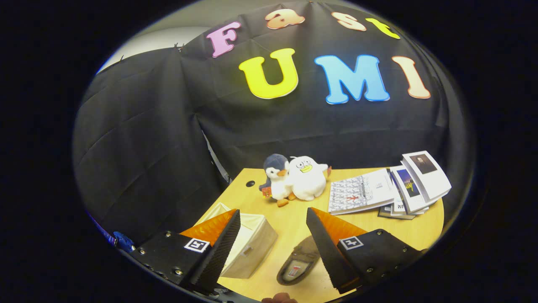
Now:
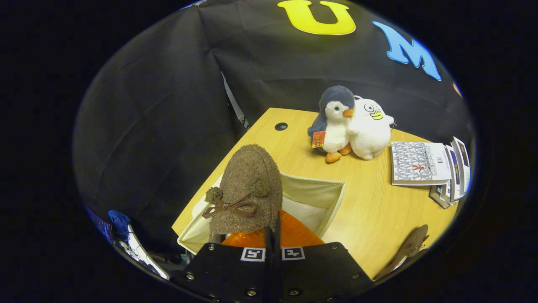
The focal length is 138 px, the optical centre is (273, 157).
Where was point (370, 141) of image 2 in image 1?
[304, 188]
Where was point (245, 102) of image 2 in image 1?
[226, 164]
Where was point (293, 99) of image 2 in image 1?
[260, 159]
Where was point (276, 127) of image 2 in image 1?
[247, 184]
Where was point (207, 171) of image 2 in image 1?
[198, 216]
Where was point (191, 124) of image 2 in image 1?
[184, 180]
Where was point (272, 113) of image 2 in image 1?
[245, 174]
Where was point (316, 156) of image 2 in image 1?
[272, 203]
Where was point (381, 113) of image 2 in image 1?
[311, 166]
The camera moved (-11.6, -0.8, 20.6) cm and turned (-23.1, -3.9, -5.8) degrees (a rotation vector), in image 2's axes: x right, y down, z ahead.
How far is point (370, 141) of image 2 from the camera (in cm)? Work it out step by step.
Match in image 1: (304, 188)
Lens distortion: too large to triangulate
Depth by eye ≈ 30.7 cm
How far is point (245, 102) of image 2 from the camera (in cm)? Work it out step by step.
Match in image 1: (226, 164)
Lens distortion: too large to triangulate
Depth by eye ≈ 85.7 cm
